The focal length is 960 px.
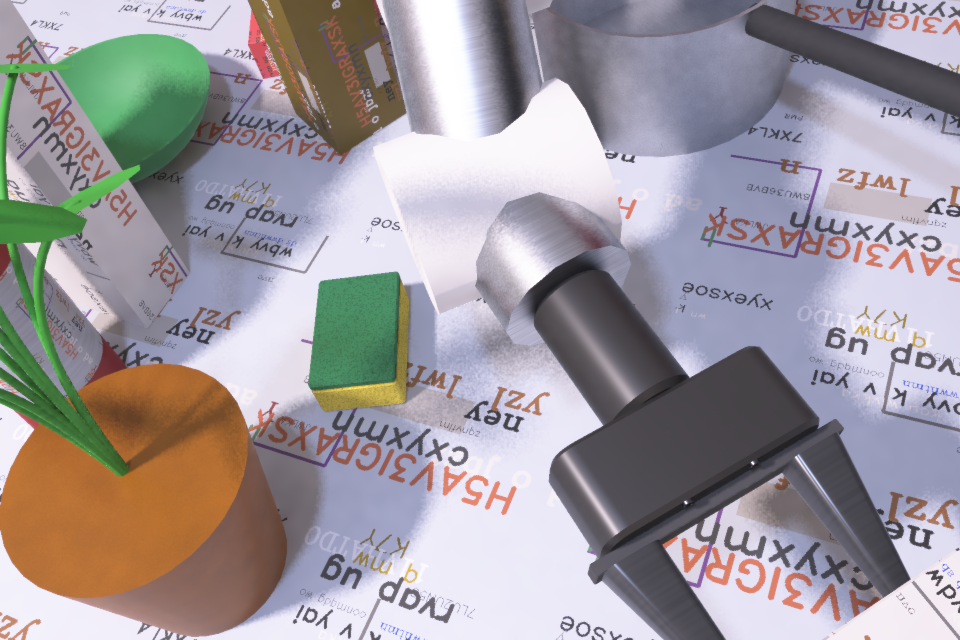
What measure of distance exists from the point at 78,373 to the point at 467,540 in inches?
11.19

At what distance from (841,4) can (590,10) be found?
20.9cm

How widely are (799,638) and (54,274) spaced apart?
56.7 cm

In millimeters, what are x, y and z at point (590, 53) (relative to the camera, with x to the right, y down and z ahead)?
(78, -188, 679)

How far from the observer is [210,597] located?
518 mm

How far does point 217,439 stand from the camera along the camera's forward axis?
506 millimetres

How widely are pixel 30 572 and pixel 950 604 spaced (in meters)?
0.413

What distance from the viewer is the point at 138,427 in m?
0.520

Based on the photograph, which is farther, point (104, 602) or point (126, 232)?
point (126, 232)

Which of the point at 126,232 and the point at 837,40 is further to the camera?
the point at 126,232

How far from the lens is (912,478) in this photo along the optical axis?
0.556 meters

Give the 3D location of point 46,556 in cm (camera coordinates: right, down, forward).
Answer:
(-21.7, 11.9, 48.3)

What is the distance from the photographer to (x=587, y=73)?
69.7 centimetres

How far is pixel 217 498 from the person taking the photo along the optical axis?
485 mm

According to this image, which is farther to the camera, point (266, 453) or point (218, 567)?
point (266, 453)

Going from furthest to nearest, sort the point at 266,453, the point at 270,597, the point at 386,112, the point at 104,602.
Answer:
the point at 386,112
the point at 266,453
the point at 270,597
the point at 104,602

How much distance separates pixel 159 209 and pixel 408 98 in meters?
0.401

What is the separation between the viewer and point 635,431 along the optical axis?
40.5 cm

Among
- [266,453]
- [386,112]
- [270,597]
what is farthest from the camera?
[386,112]

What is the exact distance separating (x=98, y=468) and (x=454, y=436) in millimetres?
218

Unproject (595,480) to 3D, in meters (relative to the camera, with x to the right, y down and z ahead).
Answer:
(0.047, 0.066, 0.395)

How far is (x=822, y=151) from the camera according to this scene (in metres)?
0.714

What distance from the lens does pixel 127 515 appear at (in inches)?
19.23
